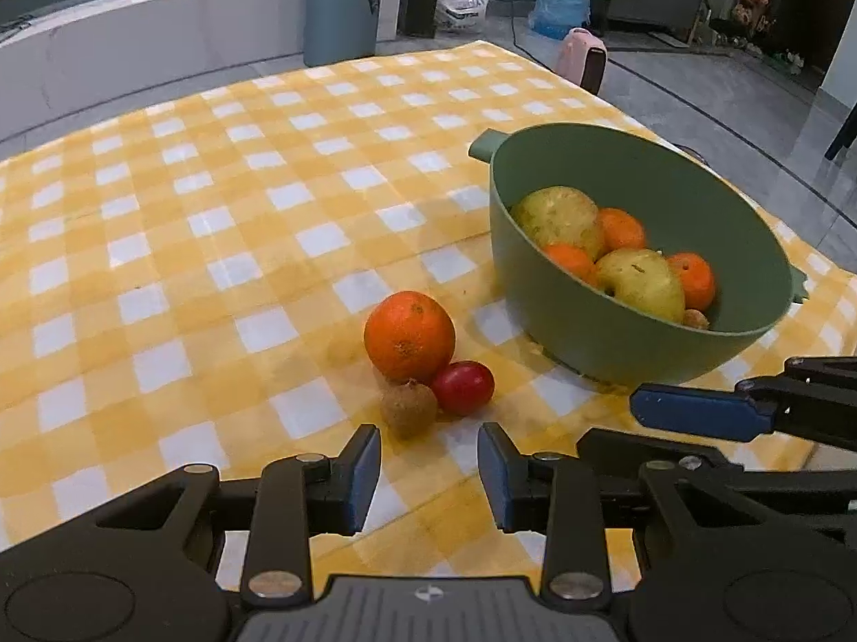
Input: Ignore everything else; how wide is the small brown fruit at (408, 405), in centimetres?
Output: About 2.6 cm across.
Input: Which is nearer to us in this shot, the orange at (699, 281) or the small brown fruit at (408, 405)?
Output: The small brown fruit sits closer.
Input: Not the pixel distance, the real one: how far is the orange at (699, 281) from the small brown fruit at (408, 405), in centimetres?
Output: Best guess: 21.1 cm.
